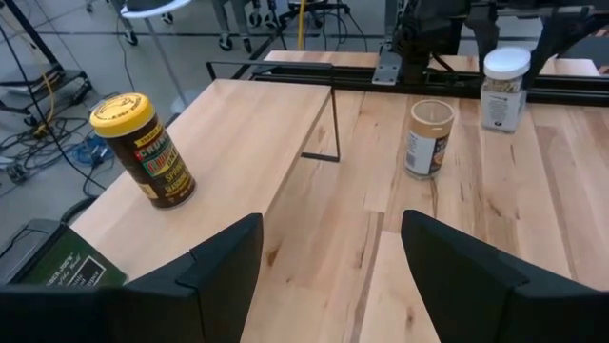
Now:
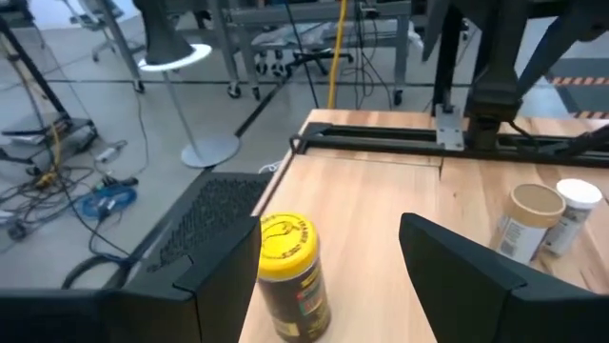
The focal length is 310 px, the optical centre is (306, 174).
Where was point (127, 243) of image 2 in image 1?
hidden
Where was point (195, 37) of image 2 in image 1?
out of view
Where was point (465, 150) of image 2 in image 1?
[396, 84]
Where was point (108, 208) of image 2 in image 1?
[101, 155]
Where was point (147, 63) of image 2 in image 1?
[129, 9]
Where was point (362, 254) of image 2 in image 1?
[237, 150]
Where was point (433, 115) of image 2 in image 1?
[379, 55]
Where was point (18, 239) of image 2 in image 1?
[19, 183]
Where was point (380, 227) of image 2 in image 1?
[260, 131]
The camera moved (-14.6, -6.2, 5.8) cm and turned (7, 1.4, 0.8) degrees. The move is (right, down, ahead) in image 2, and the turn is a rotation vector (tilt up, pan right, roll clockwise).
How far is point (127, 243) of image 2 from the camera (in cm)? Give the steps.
In image 1: hidden, so can't triangulate
Estimated depth ~ 152.1 cm
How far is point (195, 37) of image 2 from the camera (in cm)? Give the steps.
In image 1: out of view, so can't triangulate
Estimated depth ~ 325.8 cm
